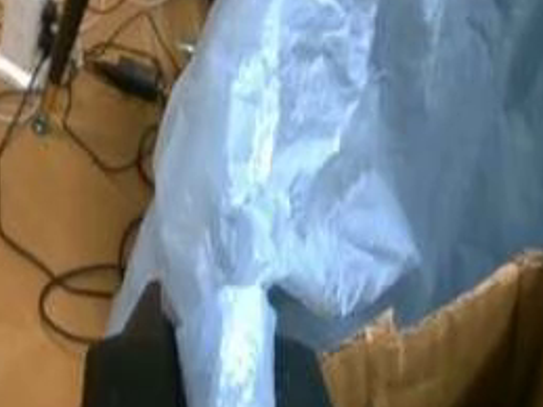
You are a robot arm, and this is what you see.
1. What's the camera depth reading for the spot at (x=3, y=22)? Use m.
approximately 1.34 meters
2. the depth at the spot at (x=198, y=305)? Use m.
approximately 0.10 meters
3. Work out how far the spot at (x=175, y=376) is from the camera's viewpoint. Use m.
approximately 0.10 meters
